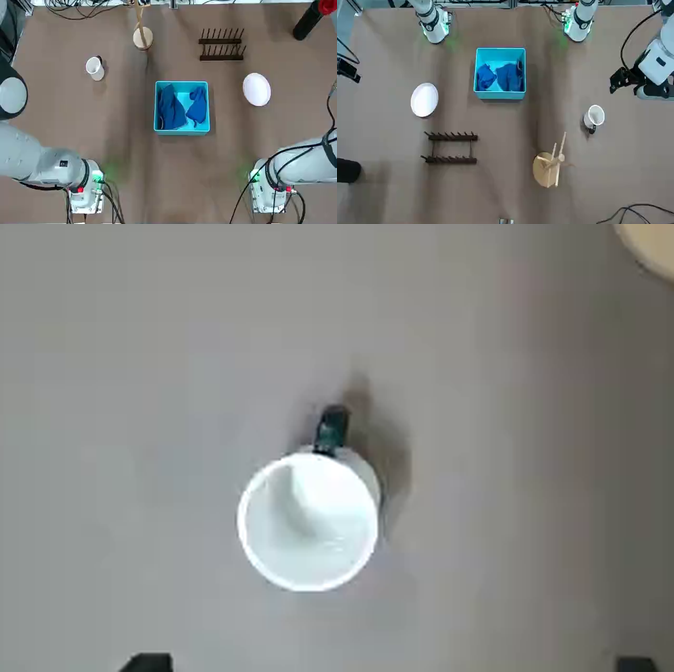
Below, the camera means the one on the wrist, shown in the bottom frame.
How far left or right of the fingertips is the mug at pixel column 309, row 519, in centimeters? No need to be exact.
10 centimeters left

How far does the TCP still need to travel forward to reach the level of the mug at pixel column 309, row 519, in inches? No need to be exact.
17 inches

